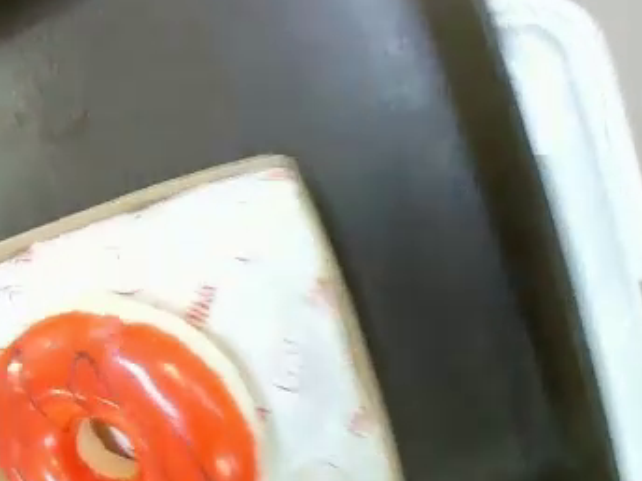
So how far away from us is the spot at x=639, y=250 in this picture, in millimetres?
365 mm
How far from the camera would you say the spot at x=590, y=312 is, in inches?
15.5 in
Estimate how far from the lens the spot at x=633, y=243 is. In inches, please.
14.4 in
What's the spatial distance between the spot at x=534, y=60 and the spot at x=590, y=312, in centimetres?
15.6 cm
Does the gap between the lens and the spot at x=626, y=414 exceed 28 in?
No
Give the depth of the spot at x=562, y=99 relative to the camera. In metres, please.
0.371 m
